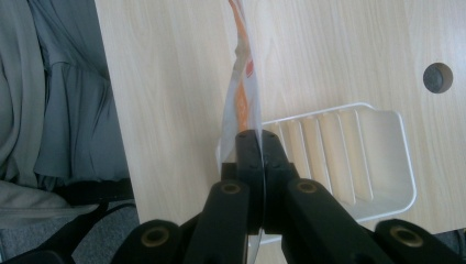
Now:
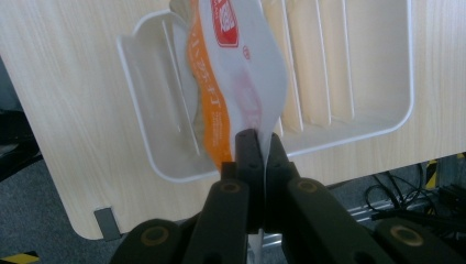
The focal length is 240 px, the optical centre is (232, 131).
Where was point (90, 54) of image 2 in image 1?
[180, 148]
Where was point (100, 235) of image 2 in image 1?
out of view
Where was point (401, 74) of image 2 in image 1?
[404, 170]
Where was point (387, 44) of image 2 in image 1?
[391, 148]
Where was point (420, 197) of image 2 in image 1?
out of view
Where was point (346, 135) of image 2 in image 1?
[368, 214]
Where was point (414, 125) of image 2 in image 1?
[427, 200]
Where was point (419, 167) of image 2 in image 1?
[454, 232]
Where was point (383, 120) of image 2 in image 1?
[395, 202]
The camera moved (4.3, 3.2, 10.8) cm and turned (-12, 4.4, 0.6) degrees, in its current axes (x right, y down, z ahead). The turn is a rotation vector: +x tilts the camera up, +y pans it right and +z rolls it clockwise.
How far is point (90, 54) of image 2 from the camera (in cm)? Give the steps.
Same point in image 1: (180, 148)
Lens distortion: small
Corrected for the turn = (180, 148) rotated by (12, -4.4, -0.6) degrees = (160, 98)
Parallax in x = 160 - 90 = 70 px
Pixels from centre = 160 - 232 = -72 px
Depth = (focal length * move right - pixels from centre * move ahead) / parallax = (240 * 4.3 - (-72) * 10.8) / 70 = (1032 - (-777.6)) / 70 = 1809.6 / 70 = 25.9 cm
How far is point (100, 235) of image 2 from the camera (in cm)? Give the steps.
Same point in image 1: out of view, so can't triangulate
Depth ~ 30.1 cm
